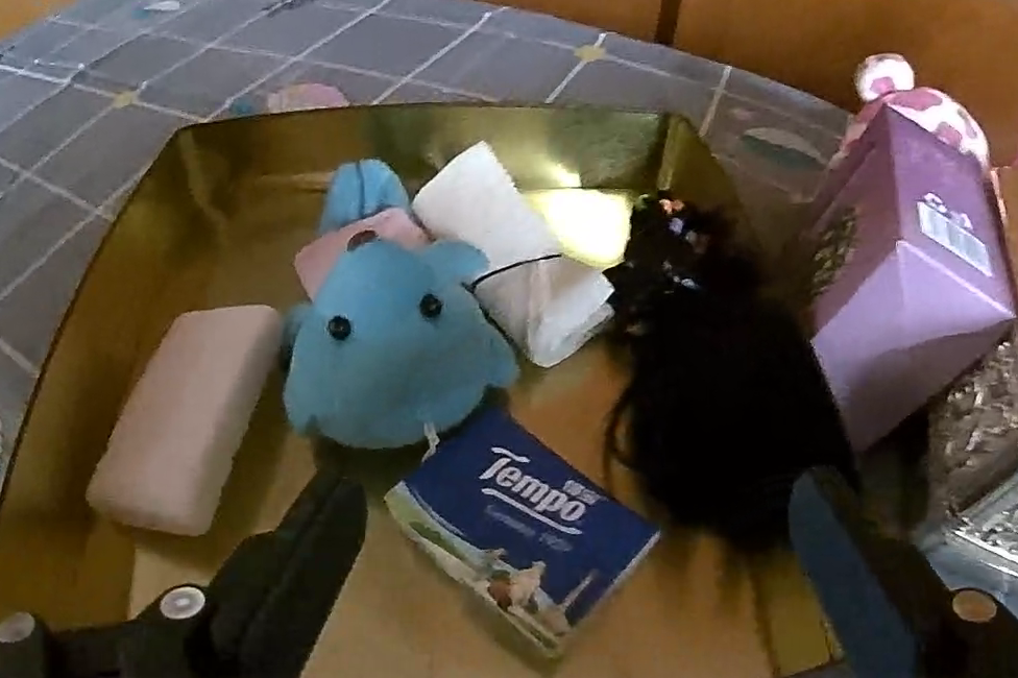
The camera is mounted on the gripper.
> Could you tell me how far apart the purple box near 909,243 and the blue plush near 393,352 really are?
17.3 cm
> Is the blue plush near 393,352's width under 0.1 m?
Yes
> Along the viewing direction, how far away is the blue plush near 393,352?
20.2 cm
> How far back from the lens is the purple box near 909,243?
19.1 cm
